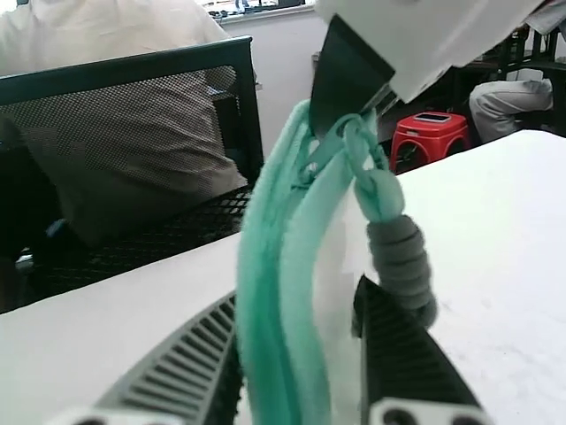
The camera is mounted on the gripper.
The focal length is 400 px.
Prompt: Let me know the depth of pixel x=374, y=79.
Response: 13.1cm

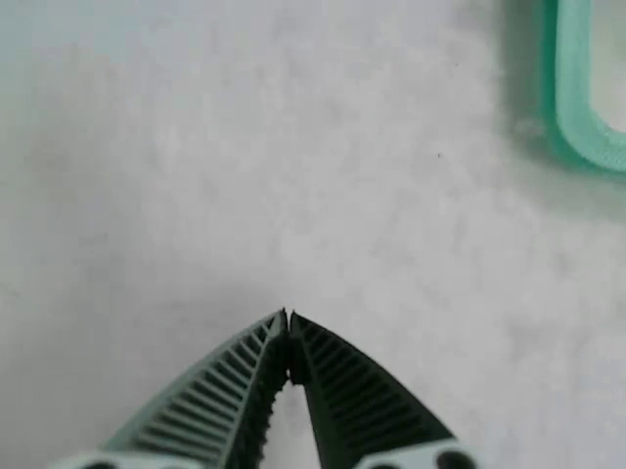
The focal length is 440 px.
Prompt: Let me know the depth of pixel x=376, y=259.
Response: 16.3cm

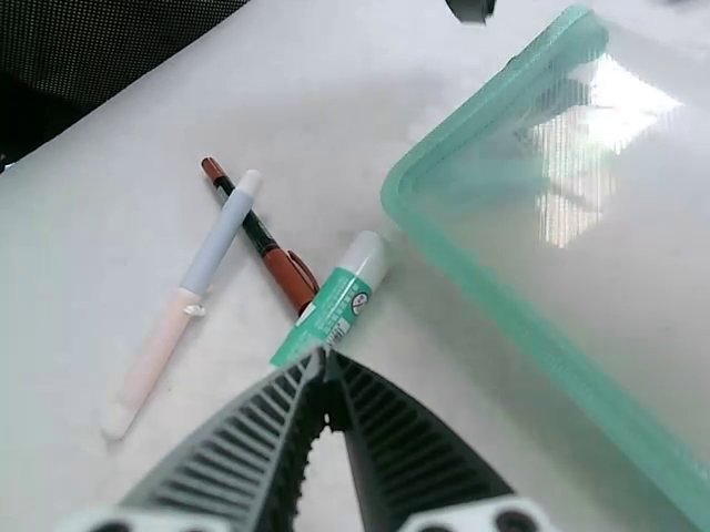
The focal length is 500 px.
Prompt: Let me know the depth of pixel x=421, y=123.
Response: 24.4cm

